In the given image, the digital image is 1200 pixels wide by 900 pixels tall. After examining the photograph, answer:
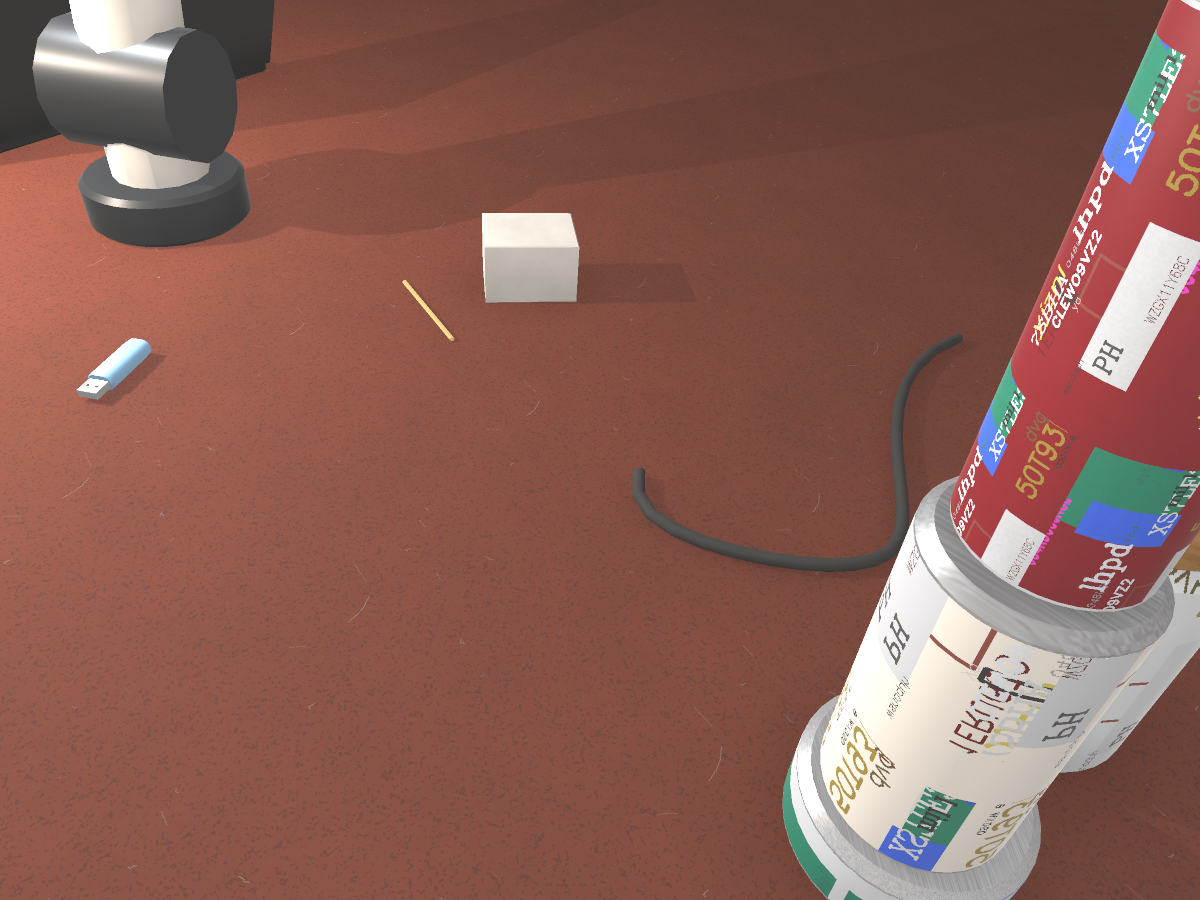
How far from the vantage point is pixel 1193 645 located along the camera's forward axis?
307 millimetres

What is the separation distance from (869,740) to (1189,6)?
205mm

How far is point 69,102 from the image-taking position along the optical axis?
23.00 inches

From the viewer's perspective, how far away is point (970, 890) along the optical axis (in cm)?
28.6

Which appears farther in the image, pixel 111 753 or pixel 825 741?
pixel 111 753

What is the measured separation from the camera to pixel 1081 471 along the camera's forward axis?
19.2 cm

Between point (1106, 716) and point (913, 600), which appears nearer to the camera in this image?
point (913, 600)

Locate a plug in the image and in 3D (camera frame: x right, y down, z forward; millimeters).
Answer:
(115,369), at (-276, -46, 507)

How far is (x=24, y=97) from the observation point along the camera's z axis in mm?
723

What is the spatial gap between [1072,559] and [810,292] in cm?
46.8

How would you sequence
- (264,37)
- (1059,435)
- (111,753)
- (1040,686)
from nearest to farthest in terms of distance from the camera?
1. (1059,435)
2. (1040,686)
3. (111,753)
4. (264,37)

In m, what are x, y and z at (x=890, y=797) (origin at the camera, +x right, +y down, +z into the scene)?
(0.089, 0.107, 0.272)

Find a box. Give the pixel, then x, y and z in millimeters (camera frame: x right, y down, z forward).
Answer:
(529, 257), at (-47, -128, 589)

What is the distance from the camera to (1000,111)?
99.0 cm

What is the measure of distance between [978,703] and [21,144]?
84.3 centimetres

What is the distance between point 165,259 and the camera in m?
0.623

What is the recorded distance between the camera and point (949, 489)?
0.249 metres

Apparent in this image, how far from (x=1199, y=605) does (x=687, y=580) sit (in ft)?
0.676

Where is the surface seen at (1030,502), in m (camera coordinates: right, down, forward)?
(0.099, 0.012, 0.204)
